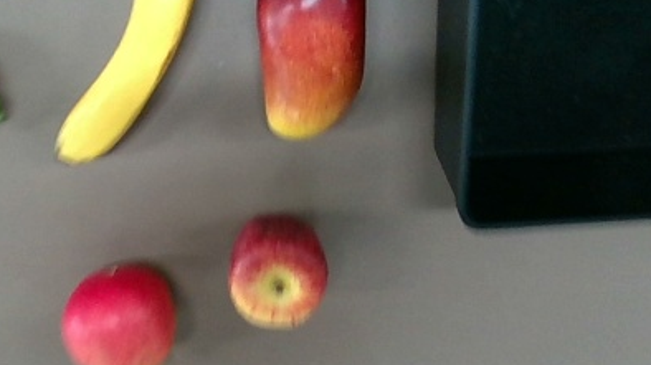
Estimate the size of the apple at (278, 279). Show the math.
Physical size ~ 7.5 cm
Edges: (278, 215), (278, 327)
Apparent size = 327 - 215 = 112 px
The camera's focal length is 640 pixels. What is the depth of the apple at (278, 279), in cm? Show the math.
Depth = focal length * physical size / apparent size = 640 * 7.5 / 112 = 42.9 cm
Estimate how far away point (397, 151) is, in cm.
43.6
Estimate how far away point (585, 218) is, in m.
0.342
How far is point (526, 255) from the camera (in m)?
0.464
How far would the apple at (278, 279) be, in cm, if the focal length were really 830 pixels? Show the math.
Depth = focal length * physical size / apparent size = 830 * 7.5 / 112 = 55.6 cm
